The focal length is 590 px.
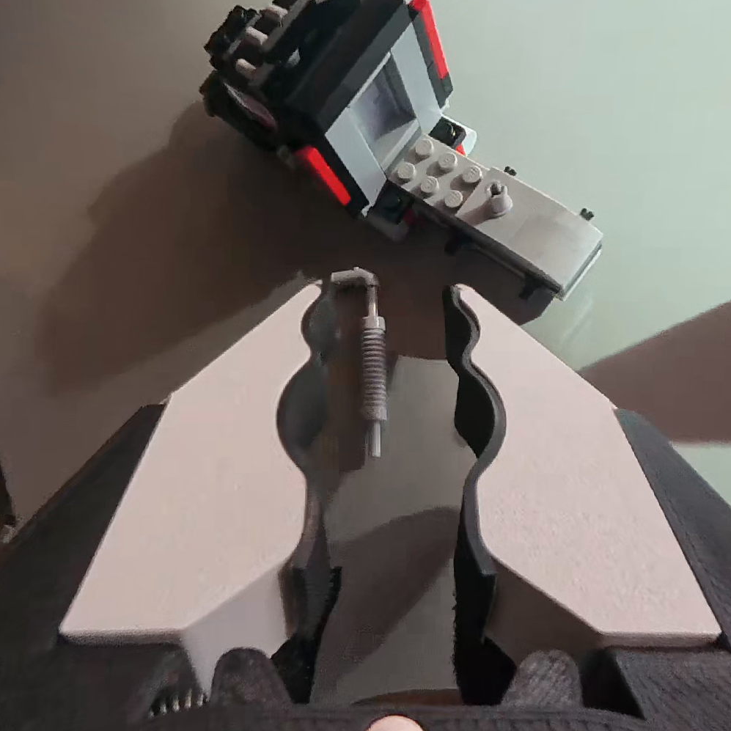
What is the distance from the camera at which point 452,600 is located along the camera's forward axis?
147mm

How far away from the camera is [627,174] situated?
0.154 metres

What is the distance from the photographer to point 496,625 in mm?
74

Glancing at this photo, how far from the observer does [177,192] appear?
0.663 ft

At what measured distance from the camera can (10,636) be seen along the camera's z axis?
6.5cm

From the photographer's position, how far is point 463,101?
0.175 meters

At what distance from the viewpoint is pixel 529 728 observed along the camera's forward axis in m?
0.053

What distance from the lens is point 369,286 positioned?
0.546ft

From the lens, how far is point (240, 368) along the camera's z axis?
10.5cm
